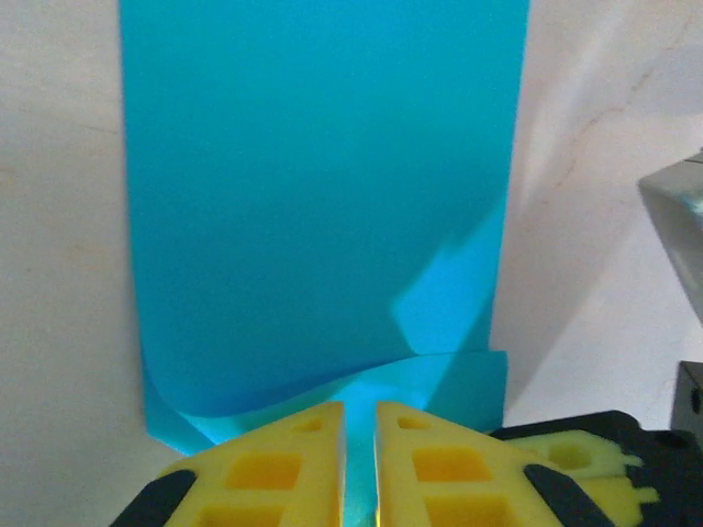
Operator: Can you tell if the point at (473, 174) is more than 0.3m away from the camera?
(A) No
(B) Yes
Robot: A
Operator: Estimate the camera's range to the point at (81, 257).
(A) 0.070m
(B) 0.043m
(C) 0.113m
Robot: A
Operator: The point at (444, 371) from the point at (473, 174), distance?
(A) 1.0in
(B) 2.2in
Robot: B
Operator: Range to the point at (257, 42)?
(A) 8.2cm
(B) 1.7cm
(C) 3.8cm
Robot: A
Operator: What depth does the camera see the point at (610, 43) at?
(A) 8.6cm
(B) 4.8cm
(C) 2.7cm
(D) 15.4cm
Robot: D
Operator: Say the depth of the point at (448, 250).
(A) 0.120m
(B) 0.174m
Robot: A
